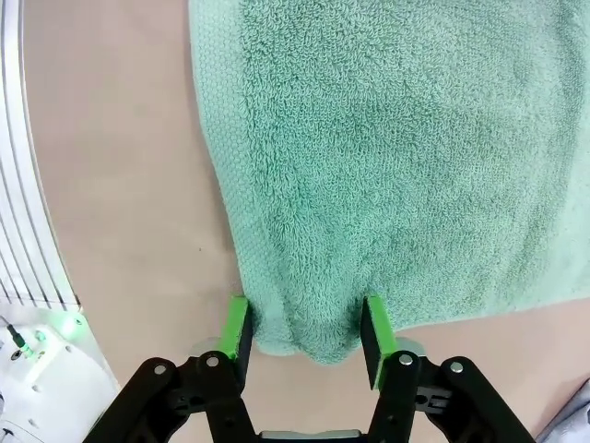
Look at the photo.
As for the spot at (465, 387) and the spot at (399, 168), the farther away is the spot at (399, 168).
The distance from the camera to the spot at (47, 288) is 0.328 m.
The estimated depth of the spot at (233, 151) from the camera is 0.130 m.
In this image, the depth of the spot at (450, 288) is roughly 0.159 m.
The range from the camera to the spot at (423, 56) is 0.113 m.
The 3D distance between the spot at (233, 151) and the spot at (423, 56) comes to 0.085 m.
